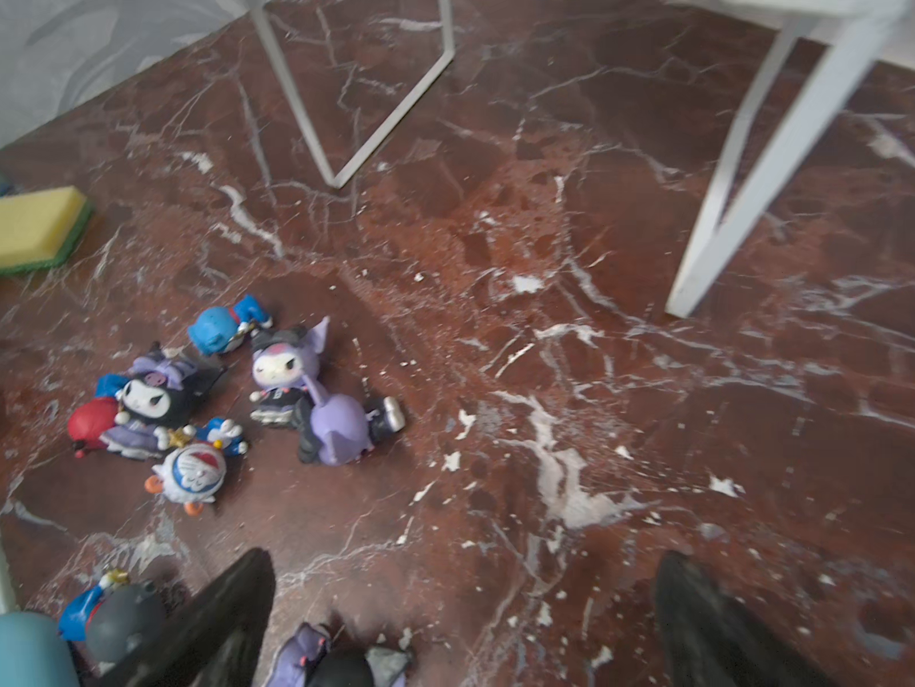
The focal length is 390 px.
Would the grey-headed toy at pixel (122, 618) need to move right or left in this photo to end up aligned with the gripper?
Right

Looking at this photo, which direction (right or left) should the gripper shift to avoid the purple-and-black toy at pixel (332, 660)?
Right

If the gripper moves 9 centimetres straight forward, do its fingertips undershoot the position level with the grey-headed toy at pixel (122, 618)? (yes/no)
No

